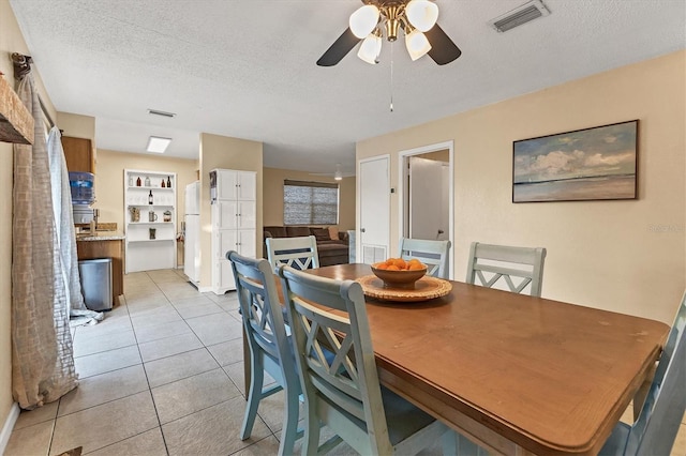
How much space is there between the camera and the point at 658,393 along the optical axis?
2.34ft

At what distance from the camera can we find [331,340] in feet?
3.30

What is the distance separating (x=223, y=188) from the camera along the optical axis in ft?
14.6

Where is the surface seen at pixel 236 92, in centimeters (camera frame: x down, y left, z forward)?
(-133, 104, 304)

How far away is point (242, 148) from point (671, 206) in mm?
4924

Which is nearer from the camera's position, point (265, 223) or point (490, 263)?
point (490, 263)

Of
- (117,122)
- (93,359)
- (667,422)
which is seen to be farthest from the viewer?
(117,122)

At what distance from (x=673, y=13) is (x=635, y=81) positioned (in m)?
0.72

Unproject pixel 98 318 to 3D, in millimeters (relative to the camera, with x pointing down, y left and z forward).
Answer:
(986, 2667, 3385)

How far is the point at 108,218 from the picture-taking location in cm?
589

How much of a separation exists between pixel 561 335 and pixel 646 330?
13.4 inches

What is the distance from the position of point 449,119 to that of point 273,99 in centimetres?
209

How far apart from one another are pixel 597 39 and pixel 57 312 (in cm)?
403

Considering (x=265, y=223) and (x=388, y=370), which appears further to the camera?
(x=265, y=223)

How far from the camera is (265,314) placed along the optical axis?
4.39ft

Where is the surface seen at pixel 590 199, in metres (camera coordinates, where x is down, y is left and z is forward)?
(-0.24, -2.13, 2.68)

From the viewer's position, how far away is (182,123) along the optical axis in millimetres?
4086

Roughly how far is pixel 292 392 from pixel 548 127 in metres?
3.16

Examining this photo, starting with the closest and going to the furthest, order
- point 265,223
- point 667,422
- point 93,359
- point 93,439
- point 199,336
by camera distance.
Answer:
1. point 667,422
2. point 93,439
3. point 93,359
4. point 199,336
5. point 265,223

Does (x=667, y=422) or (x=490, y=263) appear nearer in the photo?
(x=667, y=422)

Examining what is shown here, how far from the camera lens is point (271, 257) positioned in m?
2.24

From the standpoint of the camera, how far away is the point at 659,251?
7.74ft

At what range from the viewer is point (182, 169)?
21.6 ft
